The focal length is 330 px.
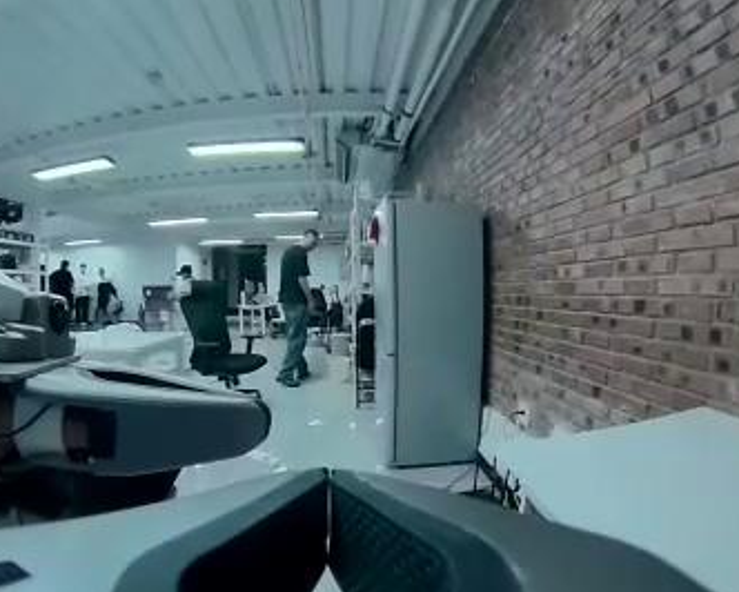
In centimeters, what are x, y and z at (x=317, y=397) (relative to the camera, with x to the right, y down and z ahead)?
(-50.0, 98.5, 313.8)

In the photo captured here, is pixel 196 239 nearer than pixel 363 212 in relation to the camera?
No

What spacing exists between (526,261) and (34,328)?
65.97 inches

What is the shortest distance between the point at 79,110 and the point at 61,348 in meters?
4.028

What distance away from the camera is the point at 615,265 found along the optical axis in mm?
970

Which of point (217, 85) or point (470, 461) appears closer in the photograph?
point (470, 461)

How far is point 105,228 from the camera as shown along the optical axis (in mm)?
3840

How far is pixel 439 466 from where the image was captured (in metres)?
1.832

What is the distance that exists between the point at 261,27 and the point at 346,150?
1.817m

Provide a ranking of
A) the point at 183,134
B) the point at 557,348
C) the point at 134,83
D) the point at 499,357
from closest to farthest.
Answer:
the point at 557,348, the point at 499,357, the point at 134,83, the point at 183,134

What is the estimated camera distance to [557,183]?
1248 mm

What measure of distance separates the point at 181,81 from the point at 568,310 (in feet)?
10.972

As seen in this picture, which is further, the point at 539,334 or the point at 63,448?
the point at 539,334

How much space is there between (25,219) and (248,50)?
166.33 inches

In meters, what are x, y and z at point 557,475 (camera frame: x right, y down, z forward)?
(0.294, 0.271, 0.450)

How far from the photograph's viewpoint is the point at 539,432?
4.468ft

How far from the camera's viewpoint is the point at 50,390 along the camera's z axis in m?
0.085

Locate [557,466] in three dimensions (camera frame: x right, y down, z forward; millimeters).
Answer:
(310, 271, 478)

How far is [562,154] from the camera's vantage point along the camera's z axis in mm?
1201

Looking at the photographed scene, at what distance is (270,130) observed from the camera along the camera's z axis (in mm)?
3353

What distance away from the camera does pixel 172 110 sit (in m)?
2.780

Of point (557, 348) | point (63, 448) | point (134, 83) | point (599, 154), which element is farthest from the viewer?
point (134, 83)

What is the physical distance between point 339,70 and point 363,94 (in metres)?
0.427
